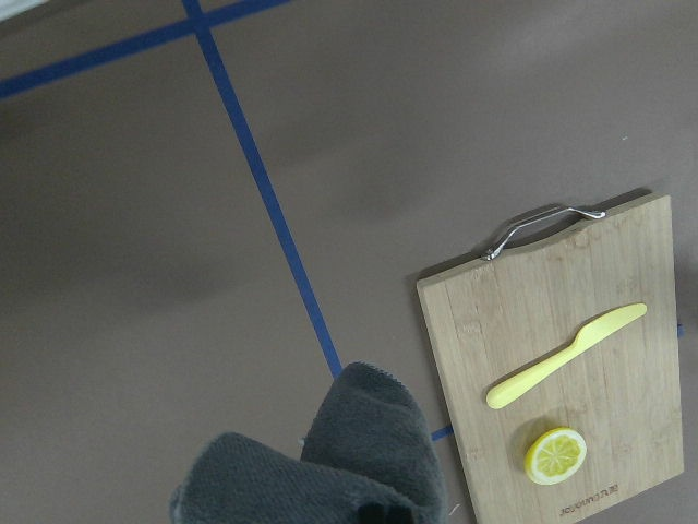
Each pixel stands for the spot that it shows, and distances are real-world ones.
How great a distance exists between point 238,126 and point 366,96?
0.316 ft

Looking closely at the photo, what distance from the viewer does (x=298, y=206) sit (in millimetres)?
386

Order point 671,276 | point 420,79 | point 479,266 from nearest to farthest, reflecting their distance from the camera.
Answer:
point 420,79
point 479,266
point 671,276

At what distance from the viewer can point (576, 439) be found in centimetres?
47.7

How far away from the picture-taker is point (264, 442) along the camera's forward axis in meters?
0.442

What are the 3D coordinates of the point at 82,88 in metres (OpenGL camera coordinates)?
(-0.174, 0.115, -0.330)

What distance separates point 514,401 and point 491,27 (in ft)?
1.052

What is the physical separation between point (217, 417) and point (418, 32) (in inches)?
13.42

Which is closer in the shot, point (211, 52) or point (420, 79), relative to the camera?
point (211, 52)

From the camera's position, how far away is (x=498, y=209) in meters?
0.426

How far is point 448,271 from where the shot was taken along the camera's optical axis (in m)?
0.426

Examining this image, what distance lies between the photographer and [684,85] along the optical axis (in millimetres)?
432

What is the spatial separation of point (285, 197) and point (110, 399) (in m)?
0.209

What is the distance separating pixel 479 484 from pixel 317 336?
0.744 ft

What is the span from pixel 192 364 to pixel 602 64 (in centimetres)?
40.8

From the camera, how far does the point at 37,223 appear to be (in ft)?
1.141

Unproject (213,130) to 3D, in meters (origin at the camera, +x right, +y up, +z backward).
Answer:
(-0.096, 0.094, -0.356)

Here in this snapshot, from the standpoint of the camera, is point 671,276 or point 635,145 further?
point 671,276

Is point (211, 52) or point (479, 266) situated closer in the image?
point (211, 52)

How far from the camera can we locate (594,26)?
398 millimetres

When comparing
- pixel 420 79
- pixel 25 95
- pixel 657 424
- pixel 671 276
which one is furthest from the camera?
pixel 657 424

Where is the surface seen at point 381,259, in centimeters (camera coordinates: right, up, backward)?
(2.6, 0.5, -41.5)

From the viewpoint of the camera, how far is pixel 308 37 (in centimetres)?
35.3
